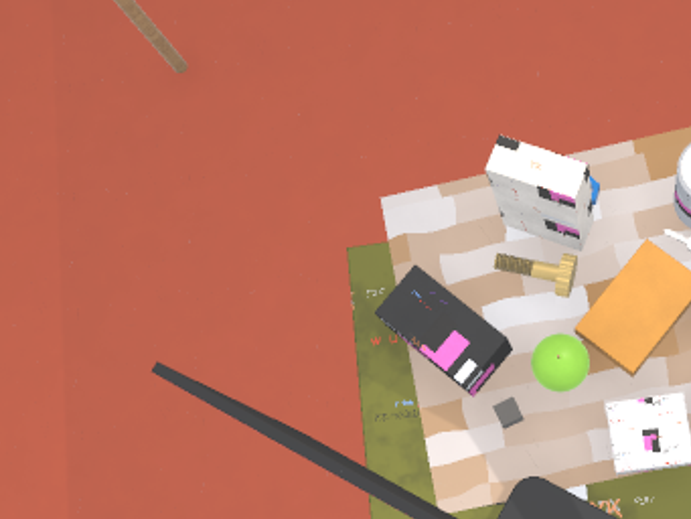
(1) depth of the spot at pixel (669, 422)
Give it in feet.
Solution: 3.9
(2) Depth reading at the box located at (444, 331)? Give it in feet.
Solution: 4.1
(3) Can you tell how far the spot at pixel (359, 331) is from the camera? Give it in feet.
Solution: 4.4
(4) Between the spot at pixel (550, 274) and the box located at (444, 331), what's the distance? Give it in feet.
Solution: 0.4
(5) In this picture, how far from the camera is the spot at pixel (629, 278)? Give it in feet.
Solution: 4.1
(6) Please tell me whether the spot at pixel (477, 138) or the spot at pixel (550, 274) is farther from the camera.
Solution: spot at pixel (477, 138)
